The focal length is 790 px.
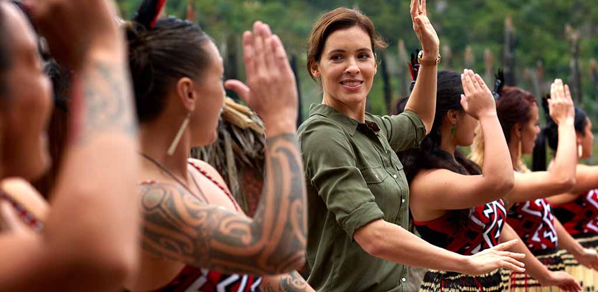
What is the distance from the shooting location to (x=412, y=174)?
3580mm

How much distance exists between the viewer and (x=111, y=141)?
120 cm

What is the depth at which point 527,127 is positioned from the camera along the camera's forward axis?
15.0ft

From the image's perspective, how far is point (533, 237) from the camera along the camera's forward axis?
178 inches

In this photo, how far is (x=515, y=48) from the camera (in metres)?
22.1

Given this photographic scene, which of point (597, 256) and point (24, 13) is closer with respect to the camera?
point (24, 13)

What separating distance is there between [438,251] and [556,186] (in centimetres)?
171

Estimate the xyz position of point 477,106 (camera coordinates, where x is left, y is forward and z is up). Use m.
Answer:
(-0.76, 3.37, 0.17)

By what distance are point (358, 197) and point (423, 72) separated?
3.17 ft

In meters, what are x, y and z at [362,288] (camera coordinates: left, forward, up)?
(-0.23, 2.84, -0.51)

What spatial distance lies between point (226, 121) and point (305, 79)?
6402 mm

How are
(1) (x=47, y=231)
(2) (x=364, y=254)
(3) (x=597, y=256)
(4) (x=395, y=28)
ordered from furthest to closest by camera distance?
(4) (x=395, y=28) → (3) (x=597, y=256) → (2) (x=364, y=254) → (1) (x=47, y=231)

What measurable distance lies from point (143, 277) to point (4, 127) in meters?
0.78

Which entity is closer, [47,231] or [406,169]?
[47,231]

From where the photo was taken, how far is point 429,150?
12.0ft

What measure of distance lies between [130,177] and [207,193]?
2.97ft

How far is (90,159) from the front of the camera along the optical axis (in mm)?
1166

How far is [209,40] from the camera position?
2.00 metres

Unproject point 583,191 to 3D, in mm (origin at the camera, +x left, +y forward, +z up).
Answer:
(-1940, 5426, -313)

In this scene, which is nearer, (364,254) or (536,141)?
(364,254)

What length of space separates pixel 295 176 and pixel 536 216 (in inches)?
121

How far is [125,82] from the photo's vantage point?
50.4 inches

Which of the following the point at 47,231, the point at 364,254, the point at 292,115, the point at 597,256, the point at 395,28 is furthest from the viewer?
the point at 395,28
